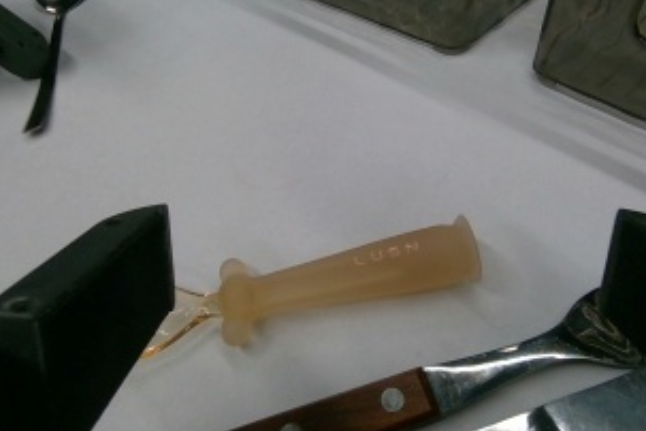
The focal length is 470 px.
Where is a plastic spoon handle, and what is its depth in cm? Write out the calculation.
Location: (418, 261)
Endpoints: (220, 305), (477, 256)
Size in pixels = √((477 - 220)² + (305 - 256)²) = 262 px
Physical size ≈ 7.8 cm
Distance from the camera = focal length · physical size / size in pixels = 470 · 7.8 / 262 = 14.0 cm
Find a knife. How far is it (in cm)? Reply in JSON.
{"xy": [636, 408], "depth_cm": 11.1}
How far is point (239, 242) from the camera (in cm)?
16.5
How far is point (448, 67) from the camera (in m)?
0.217
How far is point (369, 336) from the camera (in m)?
0.137
